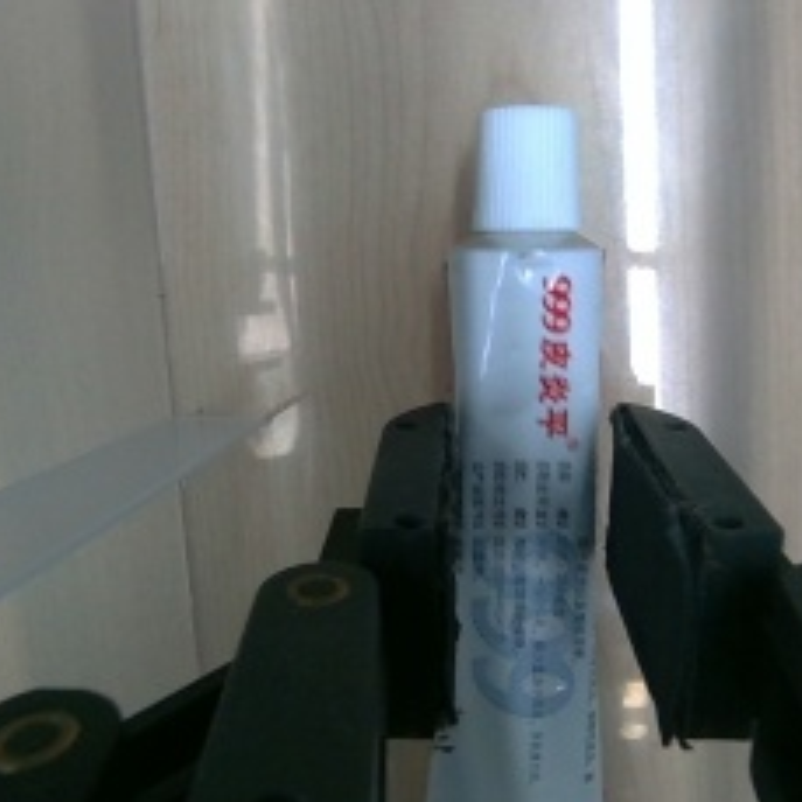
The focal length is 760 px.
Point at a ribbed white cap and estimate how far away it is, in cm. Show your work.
Location: (527, 131)
Endpoints: (527, 106), (527, 229)
Size in the image = 229 - 106 = 123 px
Actual size ~ 1.4 cm
Depth = focal length * actual size / size in the image = 760 * 1.4 / 123 = 8.7 cm
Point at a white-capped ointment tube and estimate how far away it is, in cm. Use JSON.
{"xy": [516, 779], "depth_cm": 9.2}
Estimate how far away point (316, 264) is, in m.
0.12
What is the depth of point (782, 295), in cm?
12.3
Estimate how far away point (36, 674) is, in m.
0.13
